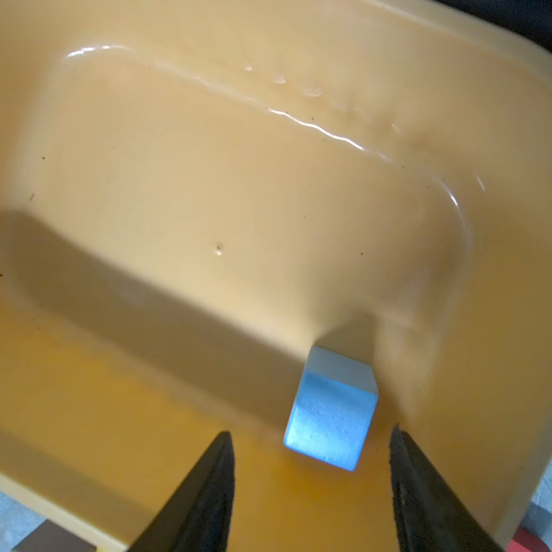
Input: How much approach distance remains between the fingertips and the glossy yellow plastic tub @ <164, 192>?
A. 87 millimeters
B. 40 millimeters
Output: A
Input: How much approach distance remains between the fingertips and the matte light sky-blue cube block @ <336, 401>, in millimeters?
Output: 20 millimeters
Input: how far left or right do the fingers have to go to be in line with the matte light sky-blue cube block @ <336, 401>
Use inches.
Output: 0.4 inches right
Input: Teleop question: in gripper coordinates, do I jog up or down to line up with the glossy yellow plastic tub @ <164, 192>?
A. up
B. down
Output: A
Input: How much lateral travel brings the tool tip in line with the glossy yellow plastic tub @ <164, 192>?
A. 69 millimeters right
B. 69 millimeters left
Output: B
